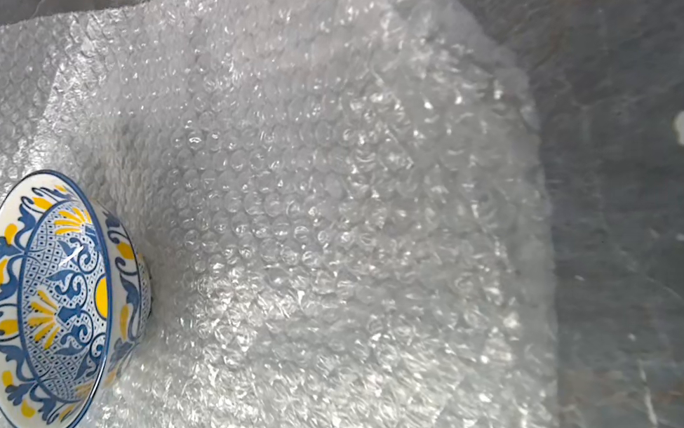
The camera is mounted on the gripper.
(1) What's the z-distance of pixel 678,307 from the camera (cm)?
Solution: about 15.9cm
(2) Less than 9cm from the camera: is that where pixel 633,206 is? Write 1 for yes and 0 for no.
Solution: 0
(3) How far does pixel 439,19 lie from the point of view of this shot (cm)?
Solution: about 18.7cm
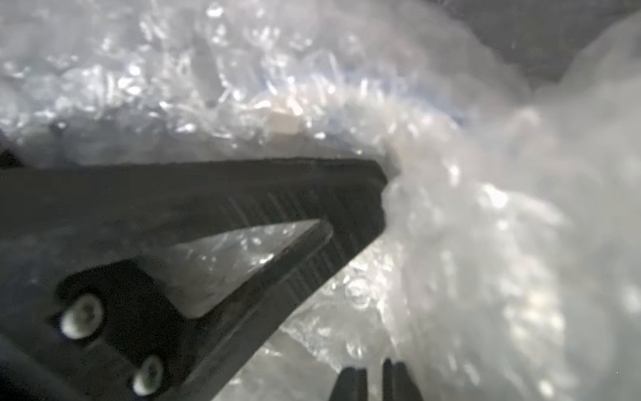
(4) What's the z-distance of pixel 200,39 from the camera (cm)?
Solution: about 7.8cm
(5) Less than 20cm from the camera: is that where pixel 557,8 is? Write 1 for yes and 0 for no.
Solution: 1
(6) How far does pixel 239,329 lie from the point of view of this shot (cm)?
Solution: about 10.0cm
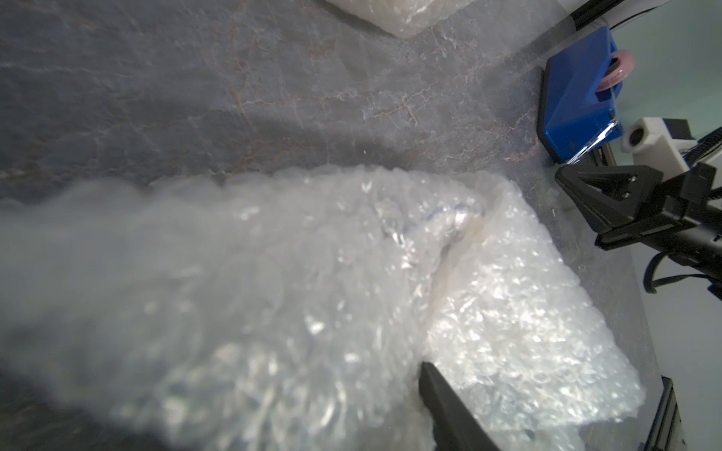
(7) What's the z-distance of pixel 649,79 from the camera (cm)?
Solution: about 35.1cm
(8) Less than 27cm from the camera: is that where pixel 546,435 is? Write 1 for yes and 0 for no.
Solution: 1
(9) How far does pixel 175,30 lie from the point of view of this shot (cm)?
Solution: about 10.5cm
